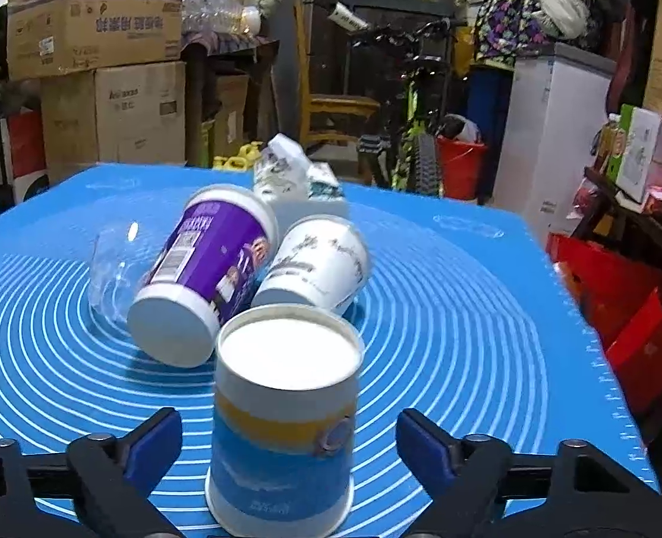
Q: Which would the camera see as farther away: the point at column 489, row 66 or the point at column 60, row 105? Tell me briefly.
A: The point at column 489, row 66, I'd say.
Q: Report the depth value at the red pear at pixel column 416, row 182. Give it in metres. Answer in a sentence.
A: I can't see the red pear here.
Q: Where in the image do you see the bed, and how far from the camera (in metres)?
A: I don't see the bed anywhere in the frame.
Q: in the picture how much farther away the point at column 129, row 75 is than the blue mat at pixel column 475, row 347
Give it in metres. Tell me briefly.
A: 0.712 metres behind.
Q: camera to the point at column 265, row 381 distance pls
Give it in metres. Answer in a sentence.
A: It's roughly 0.131 metres from the lens.
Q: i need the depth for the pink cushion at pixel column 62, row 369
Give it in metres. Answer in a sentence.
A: The camera can't see the pink cushion from here.
